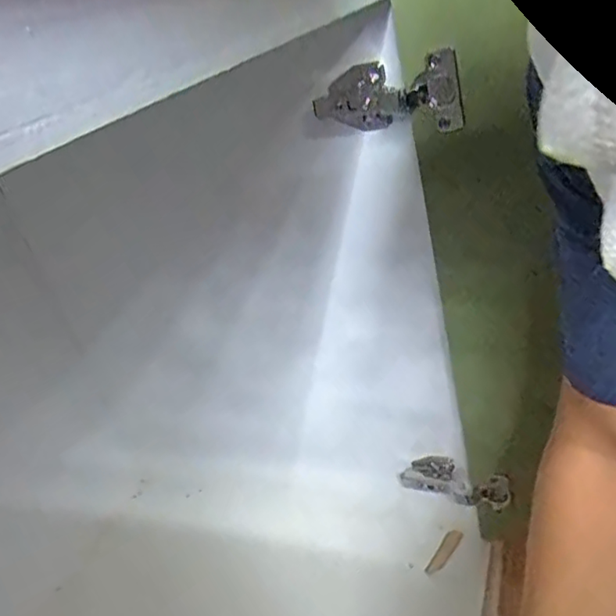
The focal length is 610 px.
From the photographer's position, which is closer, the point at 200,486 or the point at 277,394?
the point at 277,394

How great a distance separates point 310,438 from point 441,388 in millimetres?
202

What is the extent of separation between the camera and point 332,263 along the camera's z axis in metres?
0.613

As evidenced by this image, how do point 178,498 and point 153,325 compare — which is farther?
point 178,498

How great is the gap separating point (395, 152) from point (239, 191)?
0.145 m

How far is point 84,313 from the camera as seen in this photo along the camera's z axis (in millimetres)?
669

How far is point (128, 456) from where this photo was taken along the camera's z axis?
34.82 inches

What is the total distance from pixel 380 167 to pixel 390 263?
0.099 metres

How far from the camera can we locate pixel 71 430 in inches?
31.40

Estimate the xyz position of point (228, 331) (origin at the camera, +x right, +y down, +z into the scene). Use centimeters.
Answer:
(-9.3, 2.8, 71.7)

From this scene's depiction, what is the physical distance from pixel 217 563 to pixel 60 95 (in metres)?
0.707

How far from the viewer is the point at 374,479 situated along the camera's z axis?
30.32 inches

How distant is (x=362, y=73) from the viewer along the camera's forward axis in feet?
1.676

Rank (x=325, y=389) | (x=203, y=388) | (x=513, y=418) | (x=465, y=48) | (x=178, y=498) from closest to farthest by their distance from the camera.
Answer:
(x=465, y=48) → (x=513, y=418) → (x=325, y=389) → (x=203, y=388) → (x=178, y=498)

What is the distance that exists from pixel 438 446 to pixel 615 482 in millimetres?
328

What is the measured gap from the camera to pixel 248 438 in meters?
0.832

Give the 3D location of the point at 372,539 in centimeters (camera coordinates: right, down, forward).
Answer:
(8.1, 29.2, 76.9)

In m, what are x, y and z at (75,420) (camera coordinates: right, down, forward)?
(-0.306, 0.149, 0.801)

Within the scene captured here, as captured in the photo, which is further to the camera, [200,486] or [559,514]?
[200,486]

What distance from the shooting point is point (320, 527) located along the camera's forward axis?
795mm

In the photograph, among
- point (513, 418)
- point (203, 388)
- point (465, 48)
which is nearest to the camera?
point (465, 48)

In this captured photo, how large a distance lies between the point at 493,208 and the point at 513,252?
45mm

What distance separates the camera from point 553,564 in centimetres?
40.4
